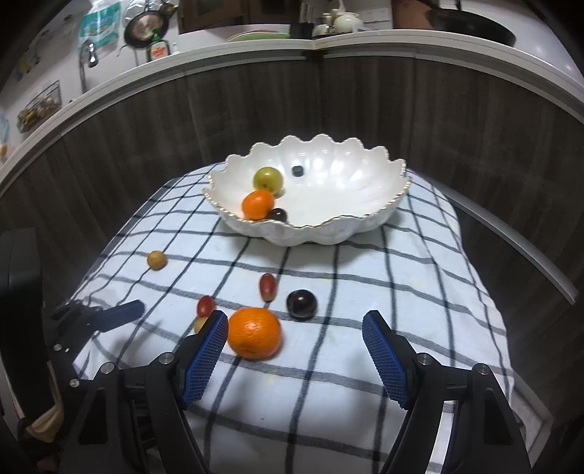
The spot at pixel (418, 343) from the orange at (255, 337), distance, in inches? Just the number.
5.4

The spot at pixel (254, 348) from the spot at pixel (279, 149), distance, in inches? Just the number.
14.1

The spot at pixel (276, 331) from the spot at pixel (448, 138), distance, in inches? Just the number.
21.1

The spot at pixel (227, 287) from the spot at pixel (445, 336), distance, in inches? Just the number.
8.9

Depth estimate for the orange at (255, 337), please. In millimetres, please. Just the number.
152

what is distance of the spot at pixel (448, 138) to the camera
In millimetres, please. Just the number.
382

